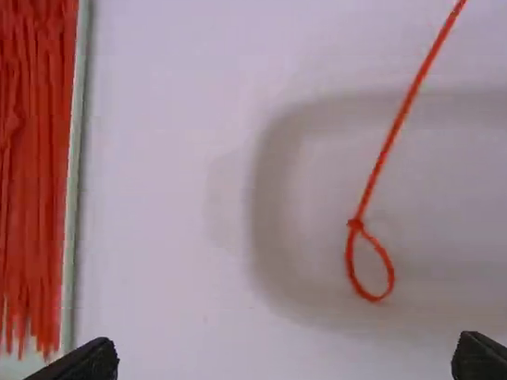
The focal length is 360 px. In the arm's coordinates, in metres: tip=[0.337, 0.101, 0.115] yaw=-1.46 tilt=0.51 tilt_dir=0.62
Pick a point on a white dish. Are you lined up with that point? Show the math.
White dish: pixel (292, 181)
Spot straight below the gripper: (348, 272)
Offset right in the image ≈ -0.036 m
Offset up in the image ≈ 0.061 m
Image right, in the arm's axes = (cos(yaw), sin(yaw)) = (cos(-1.46), sin(-1.46)) = (0.111, -0.994)
Image up, in the arm's axes = (-sin(yaw), cos(yaw)) = (0.994, 0.111)
Move = offset right × image right + offset up × image up = -0.036 × (0.111, -0.994) + 0.061 × (0.994, 0.111) = (0.057, 0.043) m
Target = tip + move = (0.337, 0.101) + (0.057, 0.043) = (0.394, 0.144) m
Distance to move = √(0.057² + 0.043²) = 0.071 m
Lined up (within 0.02 m)? 0.071 ≥ 0.02, so no
